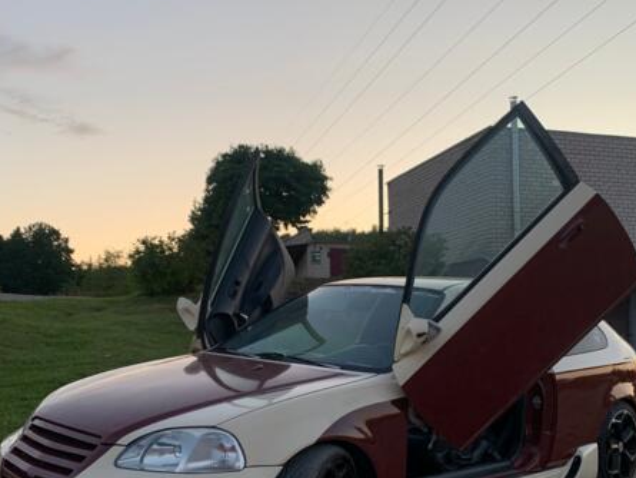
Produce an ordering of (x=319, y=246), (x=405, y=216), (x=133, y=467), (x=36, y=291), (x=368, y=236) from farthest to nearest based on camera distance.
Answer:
(x=36, y=291) > (x=319, y=246) > (x=405, y=216) > (x=368, y=236) > (x=133, y=467)

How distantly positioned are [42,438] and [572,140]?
15.7 metres

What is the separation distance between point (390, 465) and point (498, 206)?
1.48m

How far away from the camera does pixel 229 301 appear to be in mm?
5072

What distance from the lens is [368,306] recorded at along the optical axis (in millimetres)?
4546

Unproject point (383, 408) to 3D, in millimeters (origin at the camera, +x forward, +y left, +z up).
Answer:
(3563, -328, -844)

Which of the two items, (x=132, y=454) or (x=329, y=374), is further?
(x=329, y=374)

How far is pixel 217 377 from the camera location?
12.3ft

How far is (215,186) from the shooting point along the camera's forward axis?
149ft

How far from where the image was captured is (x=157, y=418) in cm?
312

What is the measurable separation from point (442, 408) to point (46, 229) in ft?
224

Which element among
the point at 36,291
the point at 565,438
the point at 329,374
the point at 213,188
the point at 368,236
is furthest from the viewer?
the point at 36,291

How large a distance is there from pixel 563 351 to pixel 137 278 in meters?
26.3

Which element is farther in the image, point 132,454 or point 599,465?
point 599,465

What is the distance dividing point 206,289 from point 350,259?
497 inches

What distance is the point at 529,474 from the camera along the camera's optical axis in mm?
4243

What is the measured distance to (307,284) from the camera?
74.6 ft

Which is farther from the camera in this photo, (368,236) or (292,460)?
(368,236)

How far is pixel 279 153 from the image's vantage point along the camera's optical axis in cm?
4708

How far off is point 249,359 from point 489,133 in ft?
6.10

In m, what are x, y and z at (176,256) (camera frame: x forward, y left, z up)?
(28.49, 5.46, -0.72)

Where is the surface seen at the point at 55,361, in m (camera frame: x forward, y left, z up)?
(11.04, 3.94, -1.84)

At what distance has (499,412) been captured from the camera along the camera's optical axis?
3730mm
